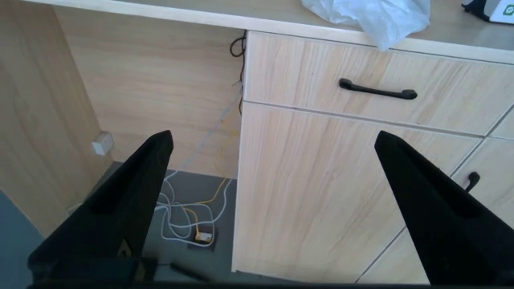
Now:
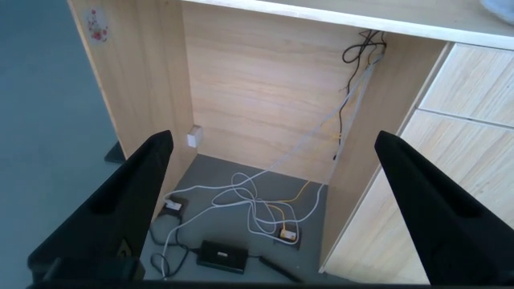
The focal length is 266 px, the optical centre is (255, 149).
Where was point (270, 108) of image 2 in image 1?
[173, 108]
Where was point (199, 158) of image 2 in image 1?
[114, 165]
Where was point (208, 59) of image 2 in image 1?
[97, 60]
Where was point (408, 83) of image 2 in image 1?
hidden
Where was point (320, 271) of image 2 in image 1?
[232, 270]
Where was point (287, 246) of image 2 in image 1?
[202, 249]
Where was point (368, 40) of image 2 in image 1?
hidden
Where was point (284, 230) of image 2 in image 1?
[199, 233]
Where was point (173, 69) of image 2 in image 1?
[51, 72]
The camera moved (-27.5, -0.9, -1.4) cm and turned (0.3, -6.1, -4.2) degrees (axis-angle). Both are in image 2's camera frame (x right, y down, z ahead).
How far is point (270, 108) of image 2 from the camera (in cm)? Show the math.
In image 1: (173, 108)
Lens distortion: small
With the camera's turn undone = (173, 108) rotated by (-0.3, 6.1, 4.2) degrees = (206, 106)
Disparity in x = 206 - 270 = -64 px
Pixels from centre = 206 - 255 = -49 px
Depth = (focal length · move right - pixels from centre · move ahead) / disparity = (266 · (-27.5) - (-49) · (-1.4)) / (-64) = (-7315 - 68.6) / (-64) = -7383.6 / (-64) = 115.4 cm
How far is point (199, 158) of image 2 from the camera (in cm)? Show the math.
In image 1: (114, 165)
Lens distortion: small
With the camera's turn undone = (114, 165) rotated by (-0.3, 6.1, 4.2) degrees = (148, 157)
Disparity in x = 148 - 199 = -51 px
Pixels from centre = 148 - 255 = -107 px
Depth = (focal length · move right - pixels from centre · move ahead) / disparity = (266 · (-27.5) - (-107) · (-1.4)) / (-51) = (-7315 - 149.8) / (-51) = -7464.8 / (-51) = 146.4 cm
